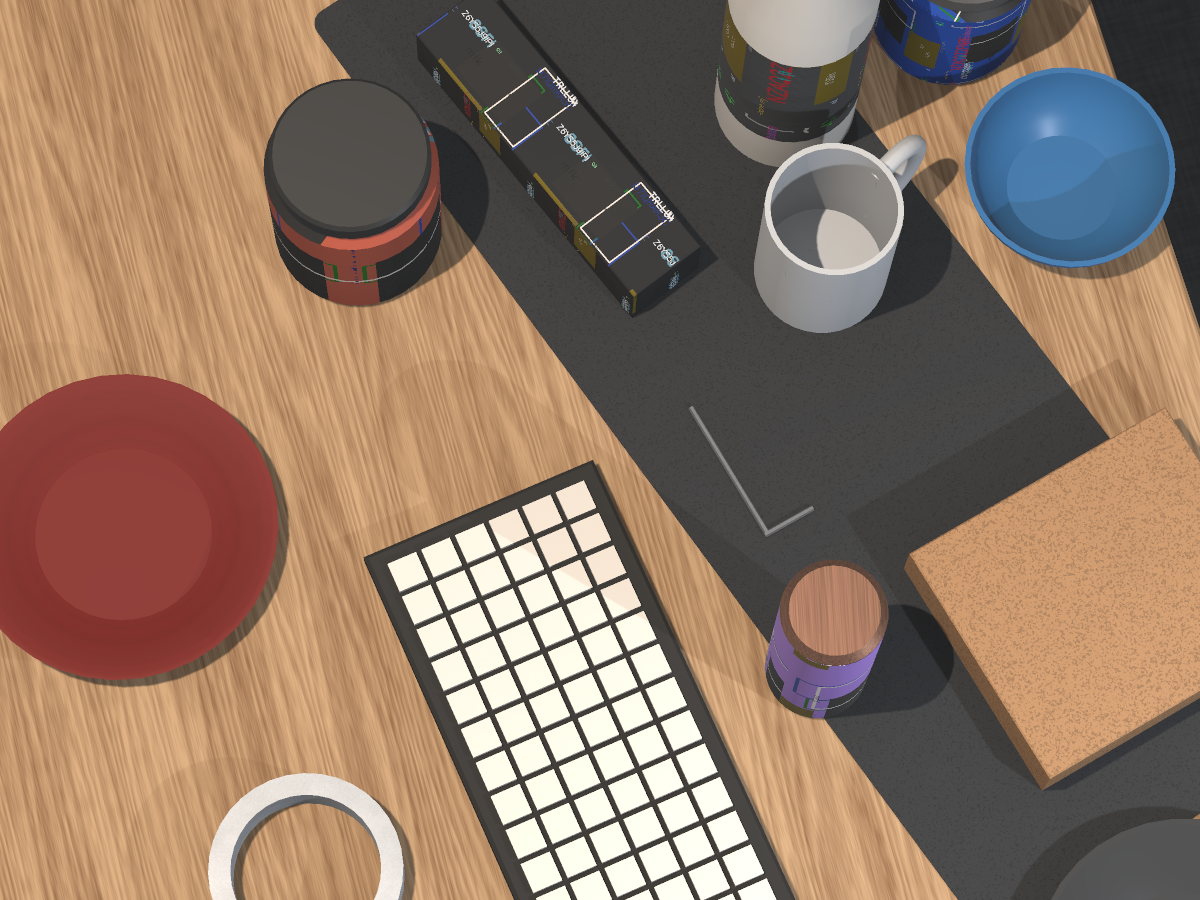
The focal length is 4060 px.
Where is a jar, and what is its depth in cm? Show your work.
Location: (354, 191)
Edges: (268, 196), (439, 186)
Span in pixels = √((439 - 268)² + (196 - 186)²) = 171 px
Physical span ≈ 8.7 cm
Distance = focal length · physical span / span in pixels = 4060 · 8.7 / 171 = 206.6 cm
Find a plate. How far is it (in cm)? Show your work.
Location: (130, 526)
Edges: (139, 375), (139, 677)
Span in pixels = 677 - 375 = 302 px
Physical span ≈ 16.0 cm
Distance = focal length · physical span / span in pixels = 4060 · 16.0 / 302 = 215.1 cm
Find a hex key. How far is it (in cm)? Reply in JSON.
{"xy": [739, 486], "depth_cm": 212.4}
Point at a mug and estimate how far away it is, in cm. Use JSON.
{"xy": [832, 232], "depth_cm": 216.1}
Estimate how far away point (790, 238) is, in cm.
216.0
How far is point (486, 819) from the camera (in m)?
2.065
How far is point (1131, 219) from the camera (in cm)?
215.7
